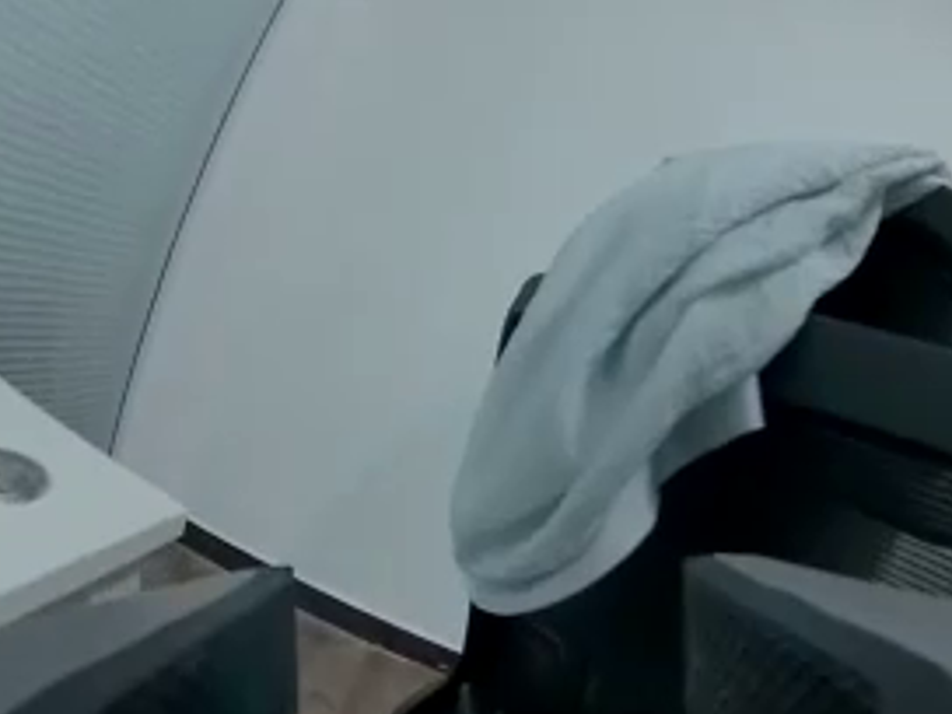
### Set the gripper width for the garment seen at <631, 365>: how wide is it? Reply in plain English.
The span of the garment seen at <631, 365> from edge to edge is 10.9 centimetres.

